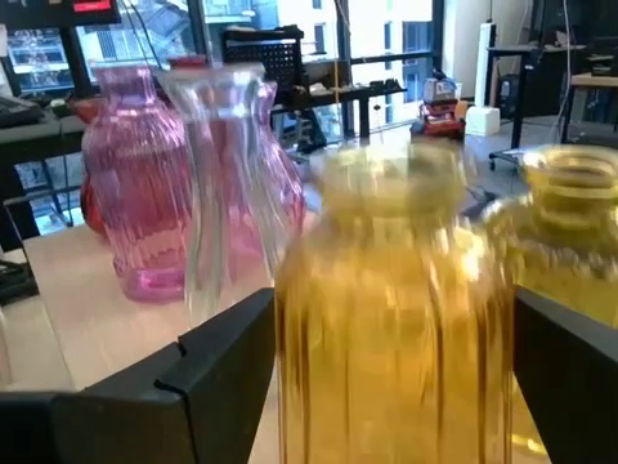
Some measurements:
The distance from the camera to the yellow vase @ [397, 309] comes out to 3.2in.
